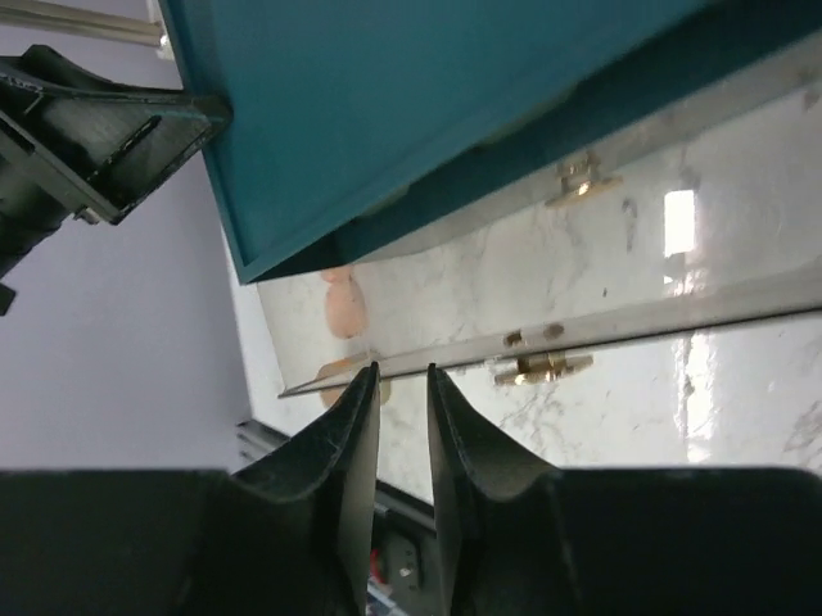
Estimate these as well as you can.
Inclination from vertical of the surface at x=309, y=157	89 deg
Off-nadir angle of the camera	48 deg
